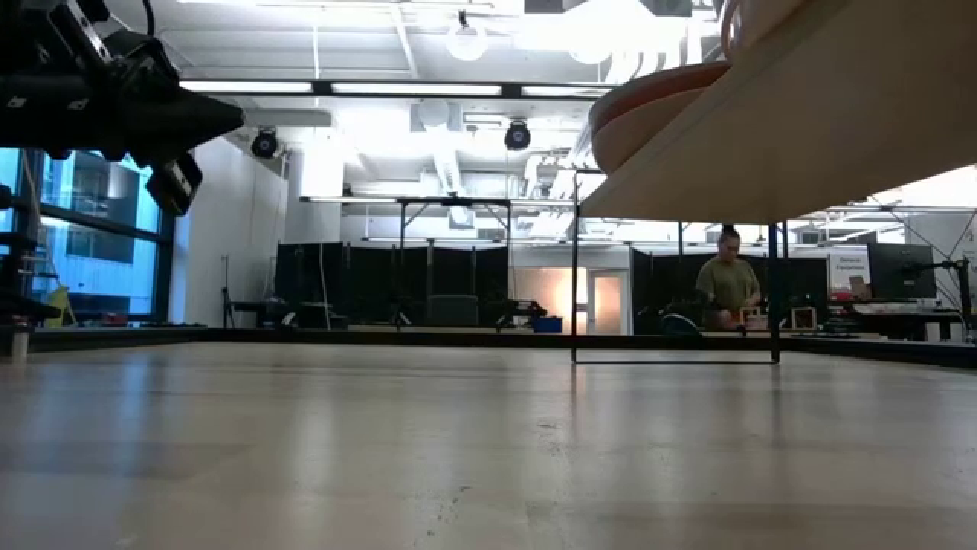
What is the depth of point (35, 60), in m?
0.399
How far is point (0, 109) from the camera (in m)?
0.356
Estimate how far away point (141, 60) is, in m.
0.366
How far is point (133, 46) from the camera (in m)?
0.397
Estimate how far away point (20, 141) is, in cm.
37.3
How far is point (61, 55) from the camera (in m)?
0.312
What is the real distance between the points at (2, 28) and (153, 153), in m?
0.135
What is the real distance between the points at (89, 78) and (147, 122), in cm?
4.2
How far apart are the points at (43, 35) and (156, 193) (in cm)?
13.6
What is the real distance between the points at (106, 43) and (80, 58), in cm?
7.5
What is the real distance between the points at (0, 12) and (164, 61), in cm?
10.2
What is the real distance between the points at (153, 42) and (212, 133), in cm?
11.1
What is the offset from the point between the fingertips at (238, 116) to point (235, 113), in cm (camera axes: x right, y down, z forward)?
0.0, -0.1, -0.5
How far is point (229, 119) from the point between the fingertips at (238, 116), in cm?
0.8
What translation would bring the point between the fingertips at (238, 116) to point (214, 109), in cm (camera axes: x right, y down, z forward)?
-1.4, -0.3, -0.9
